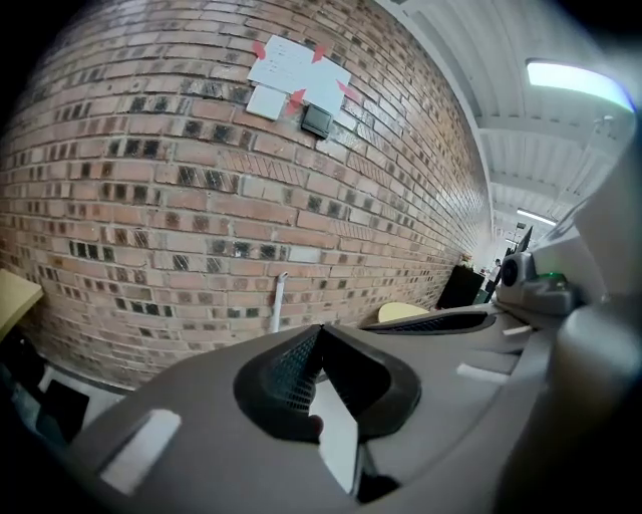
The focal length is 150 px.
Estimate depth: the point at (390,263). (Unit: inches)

31.7 inches

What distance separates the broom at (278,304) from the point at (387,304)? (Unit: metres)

0.736 metres

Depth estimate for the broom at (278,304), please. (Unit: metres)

0.518 metres

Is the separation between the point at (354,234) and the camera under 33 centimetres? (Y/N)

N

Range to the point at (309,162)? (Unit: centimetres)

41.6 centimetres

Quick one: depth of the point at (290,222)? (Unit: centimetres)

46.0 centimetres

